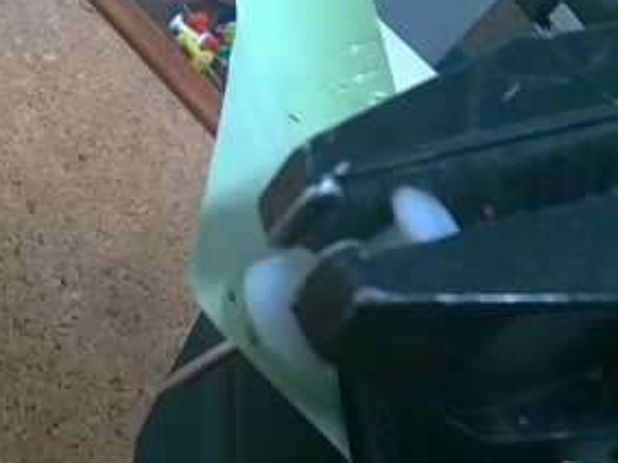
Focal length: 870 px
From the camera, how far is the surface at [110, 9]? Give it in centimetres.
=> Somewhere near 24.8 centimetres.
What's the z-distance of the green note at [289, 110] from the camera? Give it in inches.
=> Maybe 2.8 inches.
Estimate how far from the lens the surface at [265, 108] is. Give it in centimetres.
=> The depth is 7.1 centimetres.
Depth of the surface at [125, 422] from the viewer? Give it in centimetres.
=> About 14.9 centimetres.
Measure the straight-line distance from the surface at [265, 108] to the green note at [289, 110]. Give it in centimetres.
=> Best guess: 0.2 centimetres.
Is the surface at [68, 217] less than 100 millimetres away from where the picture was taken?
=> No
